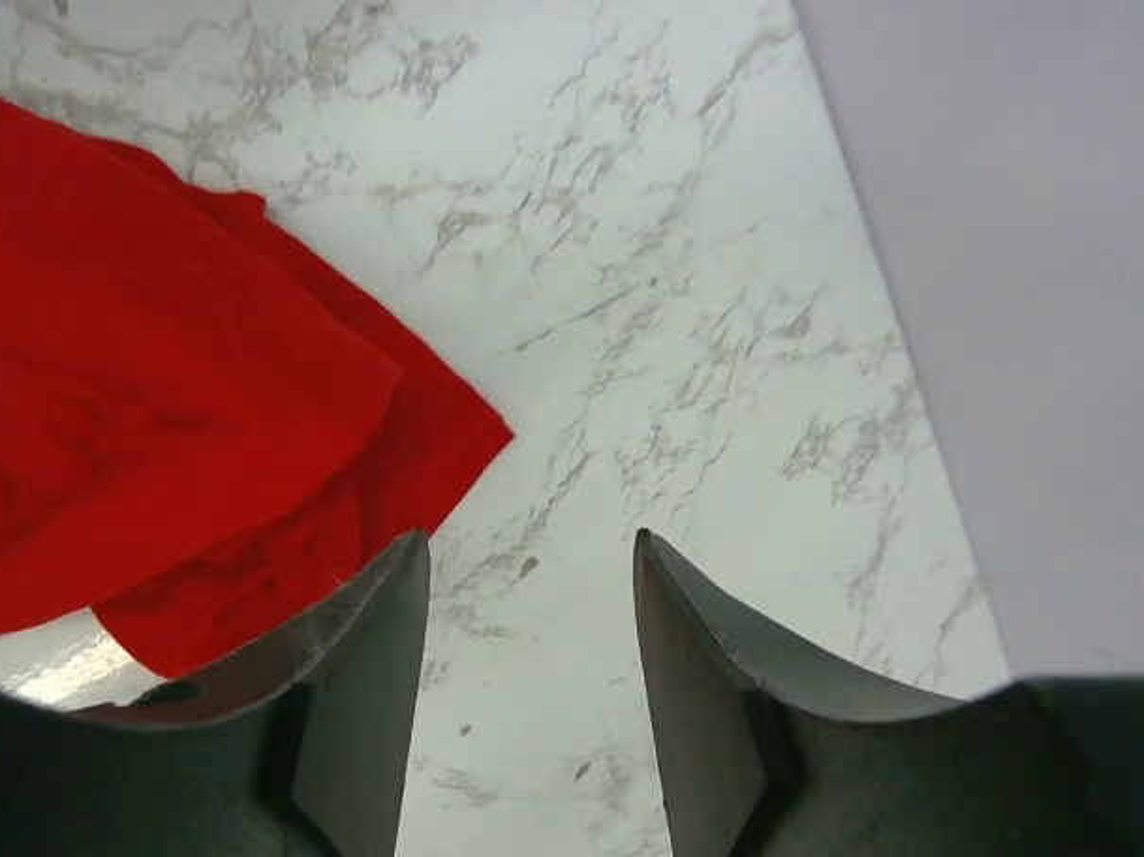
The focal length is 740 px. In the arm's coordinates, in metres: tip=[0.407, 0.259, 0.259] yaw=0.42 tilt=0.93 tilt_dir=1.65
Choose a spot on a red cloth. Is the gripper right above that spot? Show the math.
Red cloth: pixel (106, 421)
Going straight down, the gripper lands at: (340, 494)
Offset right in the picture ~ -0.096 m
Offset up in the picture ~ 0.033 m
Picture right, in the arm's axes = (cos(yaw), sin(yaw)) = (cos(0.42), sin(0.42)) = (0.913, 0.408)
Picture up, in the arm's axes = (-sin(yaw), cos(yaw)) = (-0.408, 0.913)
Move = offset right * picture right + offset up * picture up = -0.096 * (0.913, 0.408) + 0.033 * (-0.408, 0.913) = (-0.101, -0.009) m
New position = tip + move = (0.407, 0.259) + (-0.101, -0.009) = (0.306, 0.250) m
Distance to move = sqrt((-0.101)**2 + (-0.009)**2) = 0.101 m
Lined up (within 0.02 m)? 0.101 >= 0.02, so no
